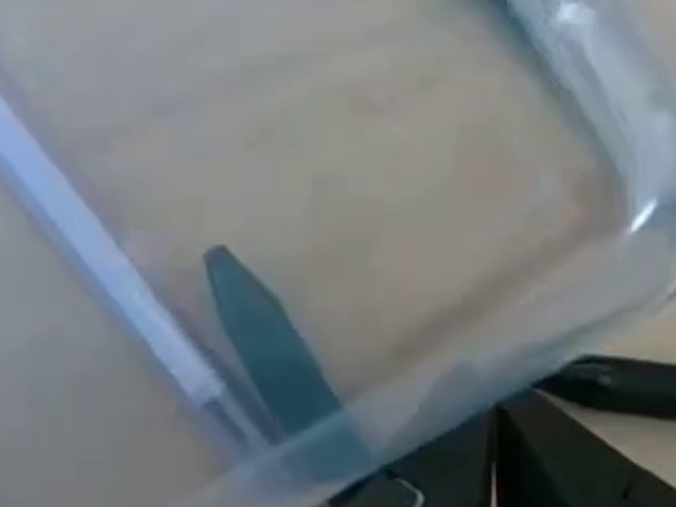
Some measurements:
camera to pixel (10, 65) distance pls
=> 150 mm from the camera.
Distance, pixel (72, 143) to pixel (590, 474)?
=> approx 119 mm
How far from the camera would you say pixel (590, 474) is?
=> It's 70 mm away.
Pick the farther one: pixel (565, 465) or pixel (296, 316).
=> Pixel (296, 316) is further away.
